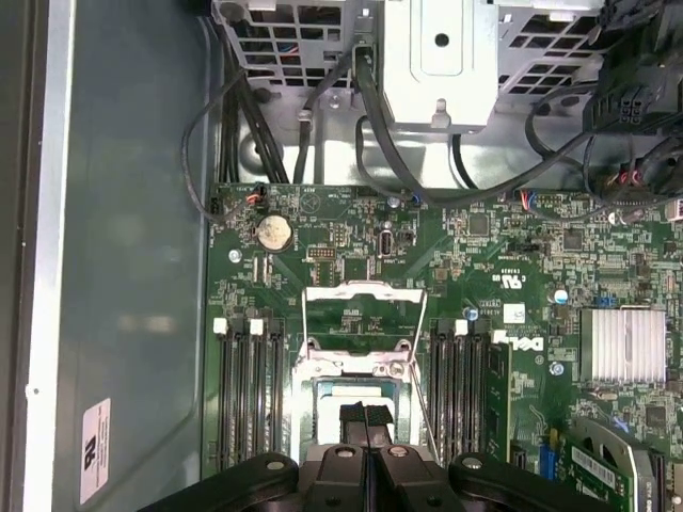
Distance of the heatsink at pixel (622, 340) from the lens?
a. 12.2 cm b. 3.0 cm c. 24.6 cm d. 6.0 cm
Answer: c
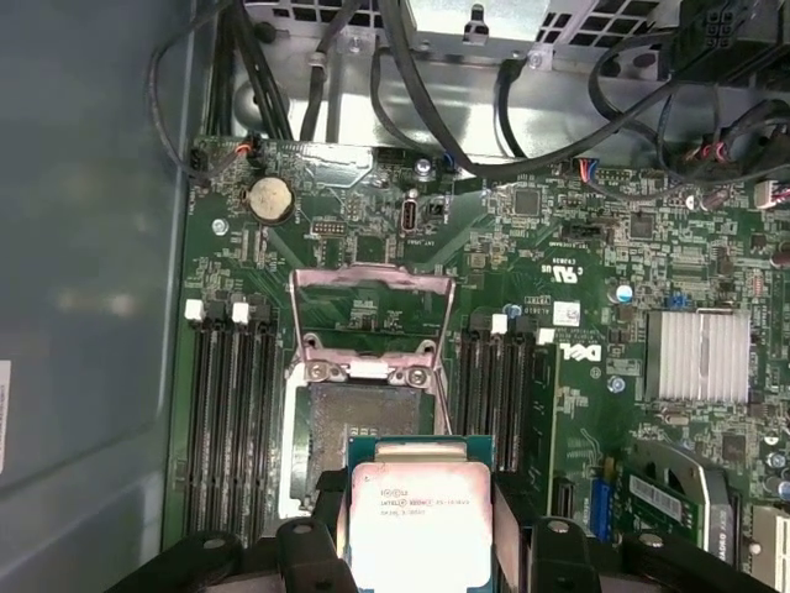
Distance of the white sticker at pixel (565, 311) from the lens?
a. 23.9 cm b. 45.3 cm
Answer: a
